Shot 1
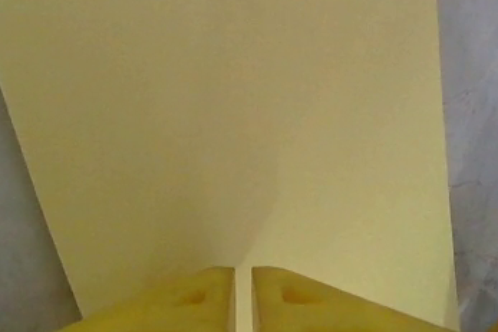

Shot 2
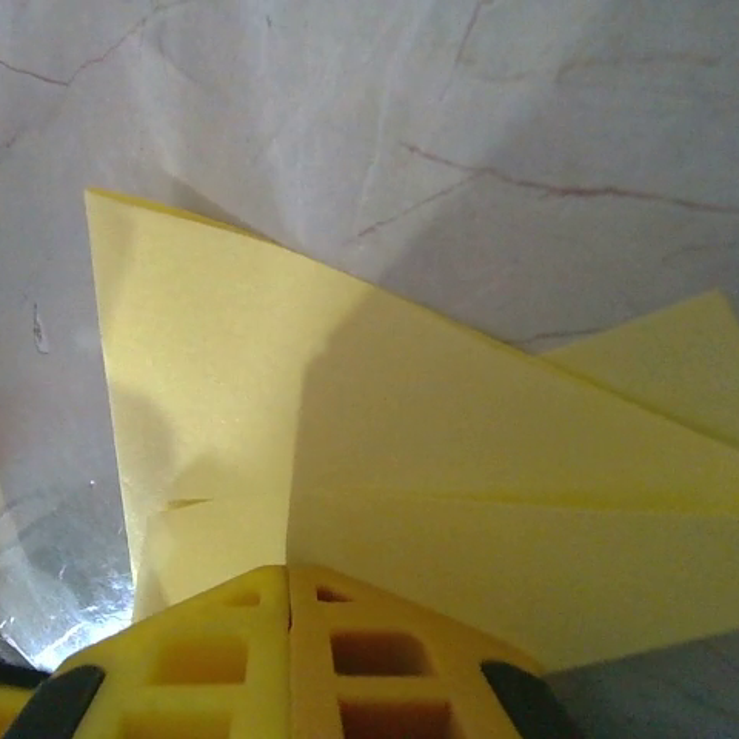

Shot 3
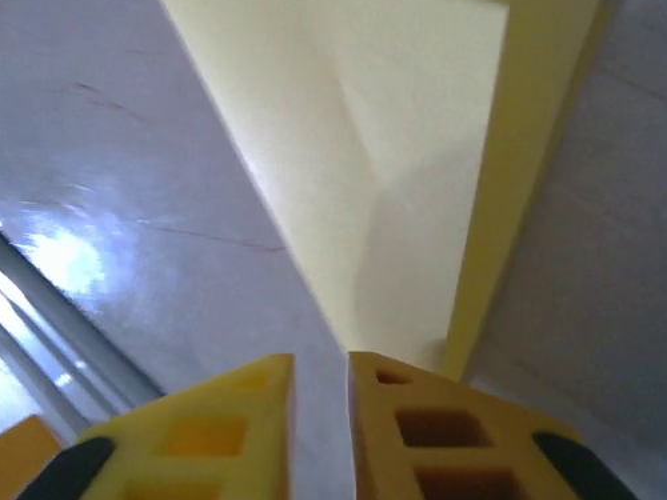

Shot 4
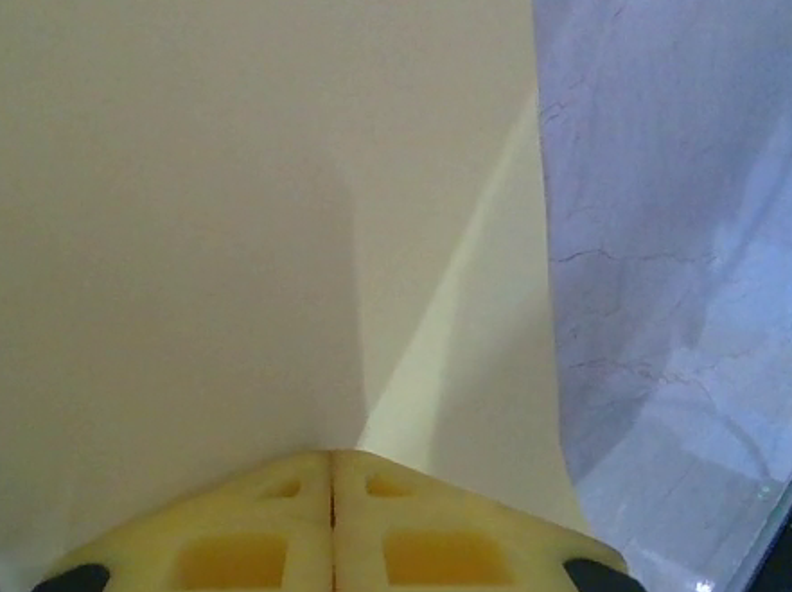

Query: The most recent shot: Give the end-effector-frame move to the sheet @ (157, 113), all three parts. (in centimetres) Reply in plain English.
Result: Measured from the fingertips in the gripper frame, the sheet @ (157, 113) lies 1.7 centimeters to the left, 5.2 centimeters up and 0.2 centimeters back.
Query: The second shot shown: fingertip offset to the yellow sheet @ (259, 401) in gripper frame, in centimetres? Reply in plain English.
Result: The displacement from the fingertips to the yellow sheet @ (259, 401) in the end-effector frame is 0.4 centimeters to the left, 3.3 centimeters up and 0.4 centimeters forward.
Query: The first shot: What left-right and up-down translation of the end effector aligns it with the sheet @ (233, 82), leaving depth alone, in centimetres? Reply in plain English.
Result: Getting the TCP in line with the sheet @ (233, 82) takes 0.2 centimeters to the left and 3.1 centimeters up.
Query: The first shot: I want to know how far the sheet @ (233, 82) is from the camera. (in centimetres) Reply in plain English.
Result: Relative to the camera, the sheet @ (233, 82) sits at a depth of 9.5 centimeters.
